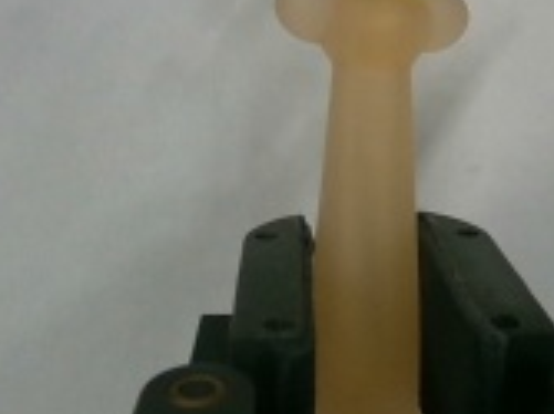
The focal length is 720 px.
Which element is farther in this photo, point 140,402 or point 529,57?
point 529,57

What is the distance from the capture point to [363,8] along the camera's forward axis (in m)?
0.087

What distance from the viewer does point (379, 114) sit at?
0.086m

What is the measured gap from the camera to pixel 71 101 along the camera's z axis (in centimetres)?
13.0

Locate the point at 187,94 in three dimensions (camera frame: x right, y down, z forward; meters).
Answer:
(-0.016, -0.020, 0.129)

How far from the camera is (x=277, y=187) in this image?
12.6cm

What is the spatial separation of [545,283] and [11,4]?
0.106 meters

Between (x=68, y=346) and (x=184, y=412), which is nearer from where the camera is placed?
(x=184, y=412)

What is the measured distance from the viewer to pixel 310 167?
0.415ft

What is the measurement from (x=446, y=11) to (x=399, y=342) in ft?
0.137

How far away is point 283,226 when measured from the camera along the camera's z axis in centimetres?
9.7

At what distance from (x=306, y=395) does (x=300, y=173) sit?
0.059 metres

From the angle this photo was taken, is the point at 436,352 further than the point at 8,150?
No

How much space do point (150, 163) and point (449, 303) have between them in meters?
0.066

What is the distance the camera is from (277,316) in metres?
0.077

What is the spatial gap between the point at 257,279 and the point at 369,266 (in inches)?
0.53

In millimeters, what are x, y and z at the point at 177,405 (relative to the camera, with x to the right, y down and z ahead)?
(-9, 19, 67)

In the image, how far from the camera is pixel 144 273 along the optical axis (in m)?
0.126

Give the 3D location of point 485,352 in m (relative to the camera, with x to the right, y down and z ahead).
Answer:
(0.021, 0.015, 0.071)

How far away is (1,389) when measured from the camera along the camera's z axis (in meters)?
0.126

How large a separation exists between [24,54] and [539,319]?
3.94 inches
